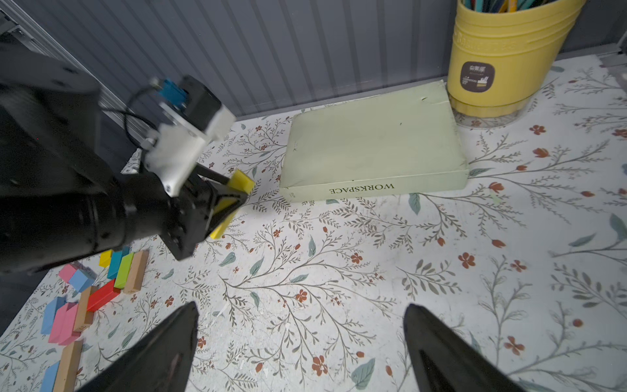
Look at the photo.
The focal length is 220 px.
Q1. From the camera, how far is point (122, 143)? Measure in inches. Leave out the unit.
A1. 29.1

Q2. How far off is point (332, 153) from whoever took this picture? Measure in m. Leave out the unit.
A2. 0.370

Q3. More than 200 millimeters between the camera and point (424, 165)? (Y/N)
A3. Y.

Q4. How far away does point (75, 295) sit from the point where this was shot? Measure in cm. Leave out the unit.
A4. 47.5

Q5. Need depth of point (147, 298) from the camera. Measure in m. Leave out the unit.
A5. 0.402

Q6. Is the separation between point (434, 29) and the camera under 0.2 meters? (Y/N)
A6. N.

